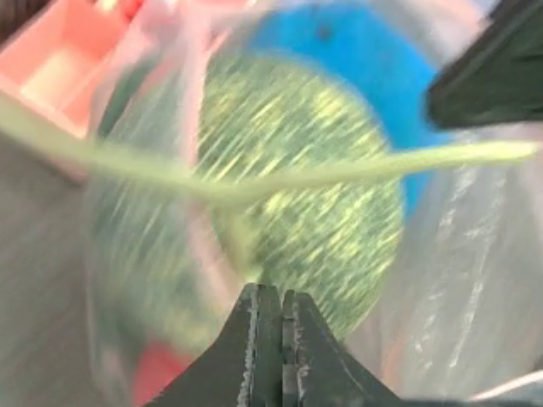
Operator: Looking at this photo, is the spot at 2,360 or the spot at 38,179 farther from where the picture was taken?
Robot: The spot at 38,179.
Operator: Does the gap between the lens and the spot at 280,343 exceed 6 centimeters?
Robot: Yep.
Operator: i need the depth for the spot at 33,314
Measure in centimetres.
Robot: Around 47.8 centimeters.
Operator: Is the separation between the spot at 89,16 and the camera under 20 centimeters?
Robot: Nope.
